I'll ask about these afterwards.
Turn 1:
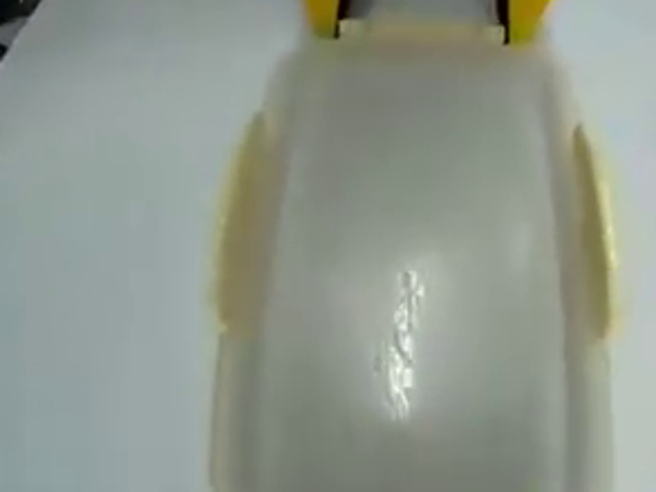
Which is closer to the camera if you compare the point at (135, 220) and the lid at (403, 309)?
the lid at (403, 309)
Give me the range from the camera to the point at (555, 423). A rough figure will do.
~11 centimetres
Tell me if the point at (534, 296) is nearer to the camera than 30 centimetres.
yes
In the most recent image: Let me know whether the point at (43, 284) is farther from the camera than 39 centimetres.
no
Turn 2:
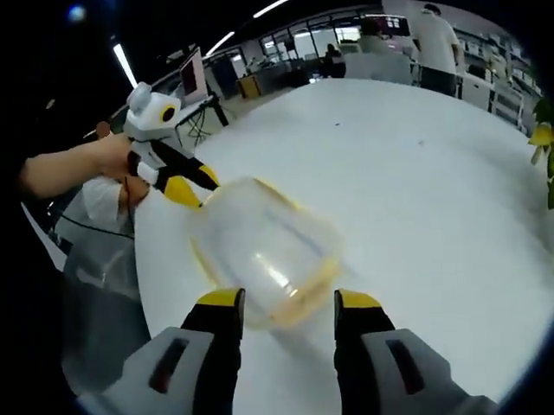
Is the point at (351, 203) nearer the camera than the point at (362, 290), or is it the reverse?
the point at (362, 290)
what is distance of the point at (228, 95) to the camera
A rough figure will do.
~462 centimetres
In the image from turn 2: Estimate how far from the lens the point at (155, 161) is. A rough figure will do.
~18 centimetres
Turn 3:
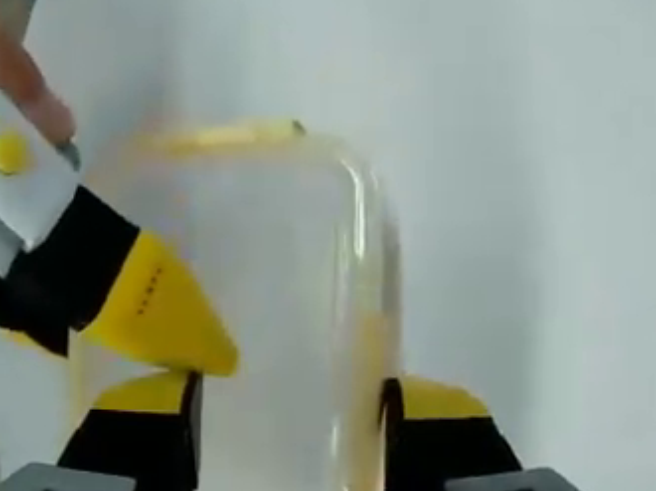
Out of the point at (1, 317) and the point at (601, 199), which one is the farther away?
the point at (601, 199)
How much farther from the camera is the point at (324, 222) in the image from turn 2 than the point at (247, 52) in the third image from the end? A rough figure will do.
5 centimetres
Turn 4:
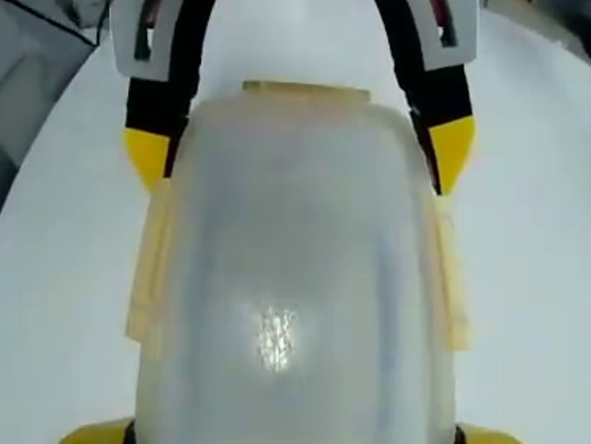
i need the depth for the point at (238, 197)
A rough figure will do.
~14 centimetres
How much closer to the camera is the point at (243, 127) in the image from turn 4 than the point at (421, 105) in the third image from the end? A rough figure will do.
25 centimetres
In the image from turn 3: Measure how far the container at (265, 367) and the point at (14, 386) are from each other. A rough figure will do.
~21 centimetres
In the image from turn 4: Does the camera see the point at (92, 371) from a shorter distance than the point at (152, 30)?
no
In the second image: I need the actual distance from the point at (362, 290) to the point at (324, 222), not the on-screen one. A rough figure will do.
~11 centimetres
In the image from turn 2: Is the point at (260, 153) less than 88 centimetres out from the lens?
yes
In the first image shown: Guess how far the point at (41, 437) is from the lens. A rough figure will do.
~14 centimetres
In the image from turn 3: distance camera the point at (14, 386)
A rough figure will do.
~24 centimetres
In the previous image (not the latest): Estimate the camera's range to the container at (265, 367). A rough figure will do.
~20 centimetres
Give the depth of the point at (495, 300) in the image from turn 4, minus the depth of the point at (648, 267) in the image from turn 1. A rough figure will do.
6 centimetres
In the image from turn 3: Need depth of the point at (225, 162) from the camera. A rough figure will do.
~22 centimetres
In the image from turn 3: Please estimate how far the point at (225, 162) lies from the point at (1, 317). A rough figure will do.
~14 centimetres
